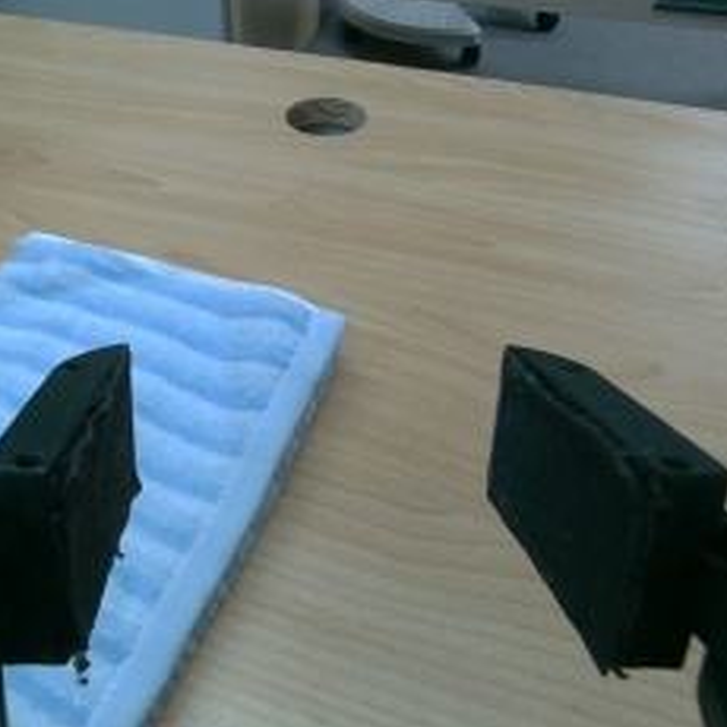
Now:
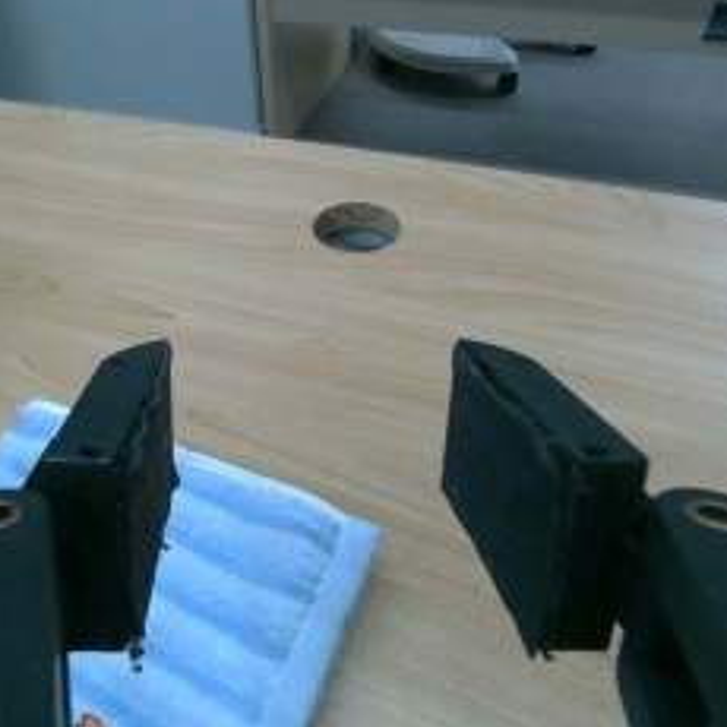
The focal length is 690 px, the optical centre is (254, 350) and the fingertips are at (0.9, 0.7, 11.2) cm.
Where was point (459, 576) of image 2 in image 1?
[415, 369]
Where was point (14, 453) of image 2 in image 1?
[10, 275]
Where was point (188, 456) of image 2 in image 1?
[174, 271]
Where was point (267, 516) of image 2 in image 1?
[246, 308]
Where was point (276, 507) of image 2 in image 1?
[254, 301]
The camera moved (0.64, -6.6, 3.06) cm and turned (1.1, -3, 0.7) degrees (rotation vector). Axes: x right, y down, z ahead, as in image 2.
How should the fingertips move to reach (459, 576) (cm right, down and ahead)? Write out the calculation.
Same point in image 1: (415, 369)
Lens distortion: small
Without the rotation = (415, 369) rotated by (-1.1, 3, -0.7) degrees = (454, 380)
Disparity in y = 380 − 576 = -196 px
Pixels from centre = 380 − 350 = 30 px
Depth = (focal length × move down − pixels from centre × move ahead) ÷ disparity = (690 × (-6.6) − 30 × 3.06) ÷ (-196) = (-4554 − 91.8) ÷ (-196) = -4645.8 ÷ (-196) = 23.7 cm
Right of the camera = (x − centre x) × depth ÷ focal length = (459 − 254) × 23.7 ÷ 690 = 7.0 cm
Down from the camera = (y − centre y) × depth ÷ focal length = (576 − 350) × 23.7 ÷ 690 = 7.8 cm
Offset = (right, down, depth) − fingertips = (7.0, 7.8, 23.7) − (0.9, 0.7, 11.2) = (6.1, 7.1, 12.5) cm
Would the fingertips close on that exact spot? no
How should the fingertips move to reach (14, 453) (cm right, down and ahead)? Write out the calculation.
Same point in image 1: (10, 275)
Lens distortion: small
Without the rotation = (10, 275) rotated by (-1.1, 3, -0.7) degrees = (50, 292)
Disparity in y = 292 − 453 = -161 px
Pixels from centre = 292 − 350 = -58 px
Depth = (focal length × move down − pixels from centre × move ahead) ÷ disparity = (690 × (-6.6) − (-58) × 3.06) ÷ (-161) = (-4554 − (-177.48)) ÷ (-161) = -4376.52 ÷ (-161) = 27.2 cm
Right of the camera = (x − centre x) × depth ÷ focal length = (14 − 254) × 27.2 ÷ 690 = -9.5 cm
Down from the camera = (y − centre y) × depth ÷ focal length = (453 − 350) × 27.2 ÷ 690 = 4.1 cm
Offset = (right, down, depth) − fingertips = (-9.5, 4.1, 27.2) − (0.9, 0.7, 11.2) = (-10.4, 3.4, 16.0) cm
Would the fingertips close on that exact spot? no
